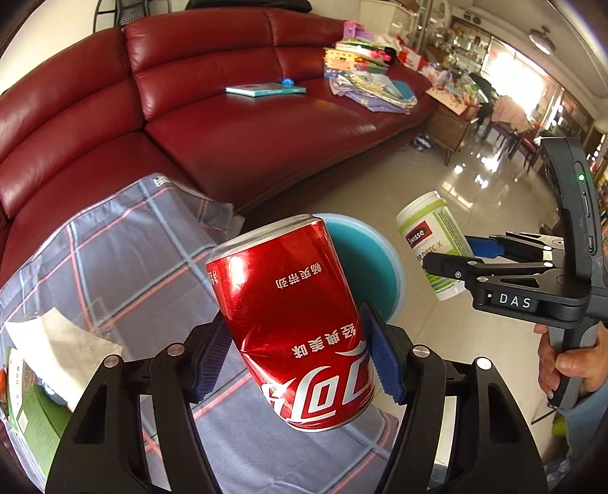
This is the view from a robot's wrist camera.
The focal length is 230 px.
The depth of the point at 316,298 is 0.09 metres.
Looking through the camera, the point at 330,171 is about 0.77 metres away.
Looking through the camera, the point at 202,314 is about 0.24 metres away.
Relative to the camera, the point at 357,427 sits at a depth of 0.18 metres.
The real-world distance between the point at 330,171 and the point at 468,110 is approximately 1.33 metres.
